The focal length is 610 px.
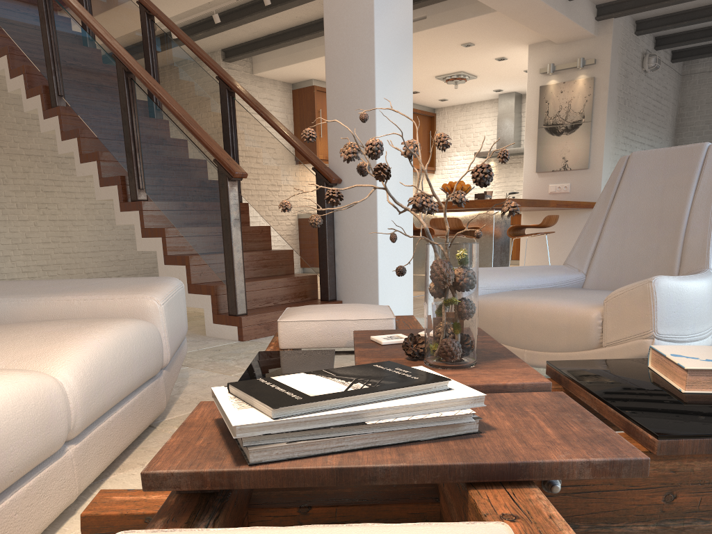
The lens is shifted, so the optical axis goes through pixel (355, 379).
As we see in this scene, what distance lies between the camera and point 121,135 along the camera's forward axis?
14.4 ft

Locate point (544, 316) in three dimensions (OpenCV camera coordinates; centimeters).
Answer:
(67, -23, 216)

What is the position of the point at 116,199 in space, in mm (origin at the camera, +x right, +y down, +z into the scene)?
(-1785, -1347, 4516)

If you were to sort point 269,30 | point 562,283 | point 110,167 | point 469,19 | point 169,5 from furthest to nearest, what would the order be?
point 269,30
point 469,19
point 169,5
point 110,167
point 562,283

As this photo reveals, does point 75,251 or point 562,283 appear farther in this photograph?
point 75,251

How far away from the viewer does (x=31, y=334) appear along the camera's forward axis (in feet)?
5.50

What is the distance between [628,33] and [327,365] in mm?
7571

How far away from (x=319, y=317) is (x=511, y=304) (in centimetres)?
75

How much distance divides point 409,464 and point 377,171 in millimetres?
746

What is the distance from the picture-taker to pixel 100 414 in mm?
1670

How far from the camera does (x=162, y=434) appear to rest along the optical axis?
7.10 feet

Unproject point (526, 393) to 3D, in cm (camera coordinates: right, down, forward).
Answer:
(33, 3, 116)

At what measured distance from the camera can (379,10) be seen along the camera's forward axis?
3.99 m

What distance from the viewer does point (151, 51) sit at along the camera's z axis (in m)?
5.35

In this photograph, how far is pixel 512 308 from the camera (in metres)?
2.28

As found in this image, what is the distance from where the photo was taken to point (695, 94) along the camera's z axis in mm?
9225

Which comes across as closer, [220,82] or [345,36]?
[345,36]

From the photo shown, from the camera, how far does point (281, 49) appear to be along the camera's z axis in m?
8.11

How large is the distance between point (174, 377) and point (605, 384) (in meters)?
1.66

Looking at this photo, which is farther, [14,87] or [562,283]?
[14,87]

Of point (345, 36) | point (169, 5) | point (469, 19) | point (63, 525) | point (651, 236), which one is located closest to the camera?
point (63, 525)

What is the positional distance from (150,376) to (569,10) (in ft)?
20.9

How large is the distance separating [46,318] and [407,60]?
129 inches
